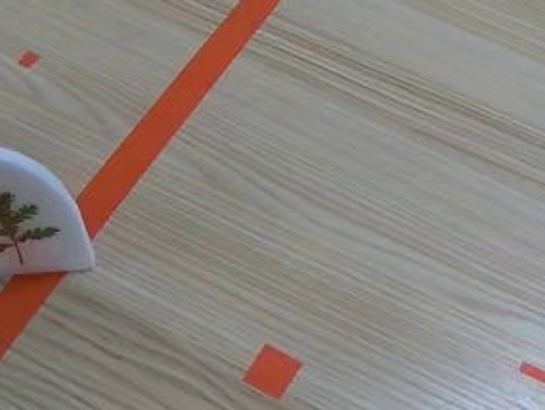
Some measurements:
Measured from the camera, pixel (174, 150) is 389 mm away.
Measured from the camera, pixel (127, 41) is 425 mm away.
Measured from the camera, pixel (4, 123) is 393 mm away.
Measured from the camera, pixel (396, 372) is 333 mm away.
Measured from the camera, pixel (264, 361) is 334 mm away.
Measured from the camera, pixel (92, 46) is 422 mm away.
